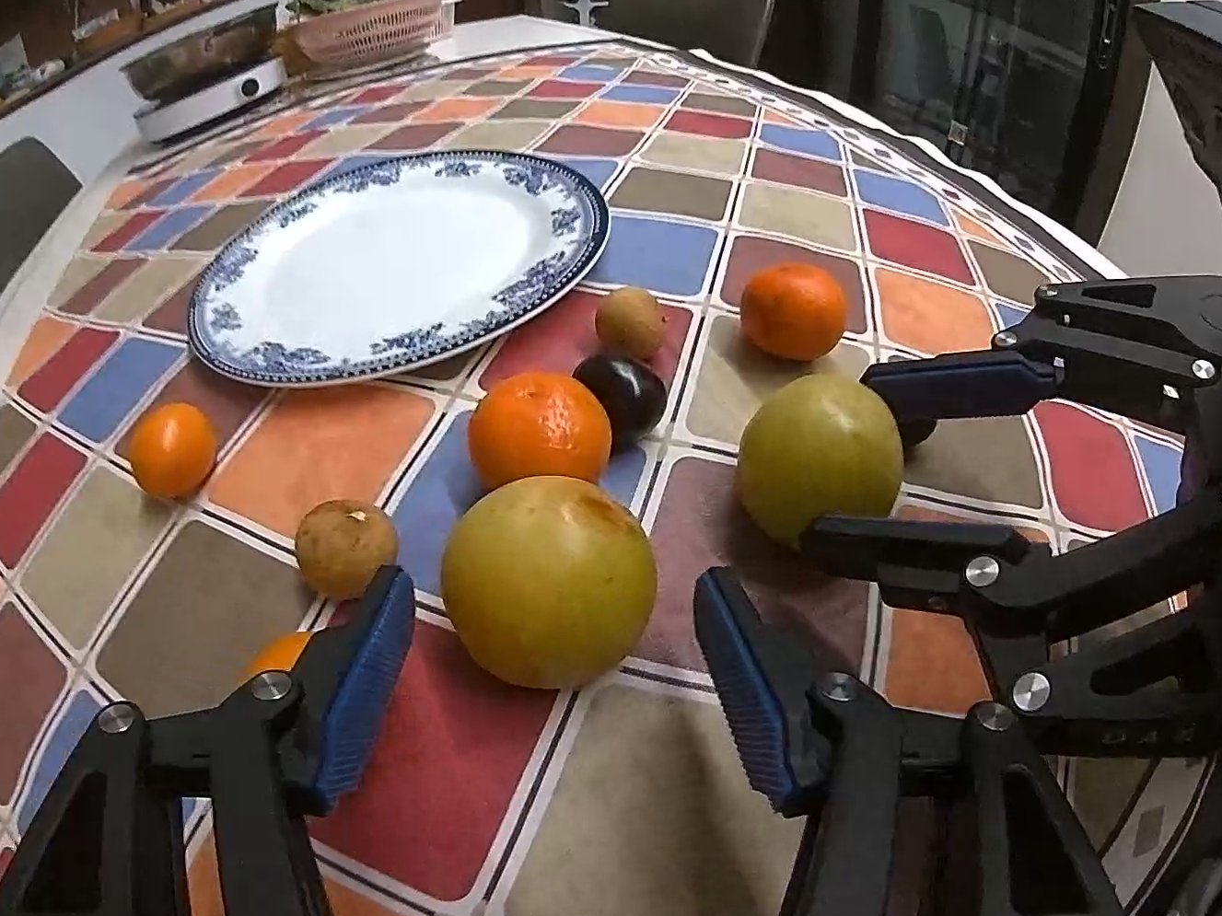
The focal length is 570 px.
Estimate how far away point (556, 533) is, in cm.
10.9
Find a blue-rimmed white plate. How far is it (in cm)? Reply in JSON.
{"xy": [399, 268], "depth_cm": 25.9}
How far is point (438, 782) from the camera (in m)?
0.115
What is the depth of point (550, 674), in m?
0.110
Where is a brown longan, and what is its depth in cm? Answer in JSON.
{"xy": [632, 322], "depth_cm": 19.1}
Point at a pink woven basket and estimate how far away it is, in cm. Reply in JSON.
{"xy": [373, 26], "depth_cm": 58.4}
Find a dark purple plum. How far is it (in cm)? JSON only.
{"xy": [622, 394], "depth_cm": 16.7}
